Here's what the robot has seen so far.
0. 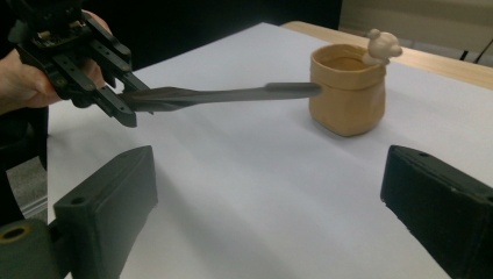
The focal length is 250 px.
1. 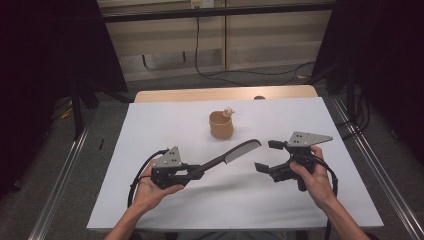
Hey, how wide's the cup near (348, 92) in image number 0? 0.064 m
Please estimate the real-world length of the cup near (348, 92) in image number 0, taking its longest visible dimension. 0.107 m
